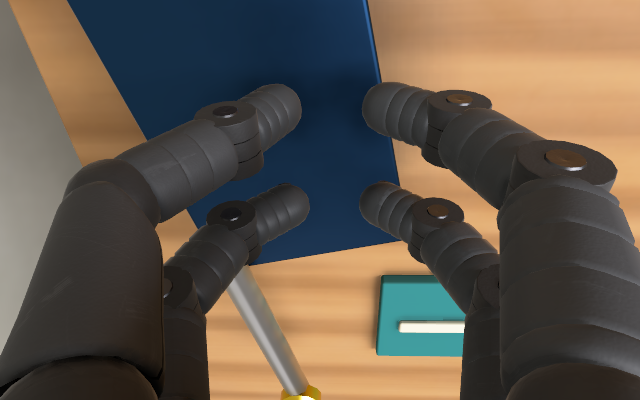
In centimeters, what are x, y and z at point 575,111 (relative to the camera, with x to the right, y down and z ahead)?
(13.8, -4.8, 21.5)

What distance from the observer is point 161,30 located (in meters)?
0.140

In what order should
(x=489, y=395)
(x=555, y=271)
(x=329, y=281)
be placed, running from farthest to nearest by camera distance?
1. (x=329, y=281)
2. (x=489, y=395)
3. (x=555, y=271)

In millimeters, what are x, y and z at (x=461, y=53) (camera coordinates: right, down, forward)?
(71, -73, 199)

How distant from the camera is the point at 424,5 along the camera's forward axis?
0.613 ft

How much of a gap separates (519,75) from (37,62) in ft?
0.823

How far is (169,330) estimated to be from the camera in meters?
0.092

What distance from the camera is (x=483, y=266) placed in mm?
105

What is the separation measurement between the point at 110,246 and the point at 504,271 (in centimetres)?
6.2

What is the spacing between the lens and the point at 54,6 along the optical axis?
19.3 cm

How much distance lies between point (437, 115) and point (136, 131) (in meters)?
0.189

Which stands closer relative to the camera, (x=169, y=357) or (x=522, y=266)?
(x=522, y=266)

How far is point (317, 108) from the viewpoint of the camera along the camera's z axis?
15.5 cm

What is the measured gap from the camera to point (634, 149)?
8.92 inches

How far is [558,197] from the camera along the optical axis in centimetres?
6.7

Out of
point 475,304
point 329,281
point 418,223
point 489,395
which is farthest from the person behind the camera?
point 329,281

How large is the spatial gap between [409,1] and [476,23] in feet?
0.113

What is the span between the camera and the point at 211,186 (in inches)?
3.78

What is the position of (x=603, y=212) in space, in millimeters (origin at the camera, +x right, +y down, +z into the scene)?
(45, 2, 64)

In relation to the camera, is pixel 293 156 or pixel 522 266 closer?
pixel 522 266

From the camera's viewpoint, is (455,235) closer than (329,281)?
Yes

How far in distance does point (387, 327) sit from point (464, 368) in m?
0.234

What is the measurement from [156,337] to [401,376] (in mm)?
362
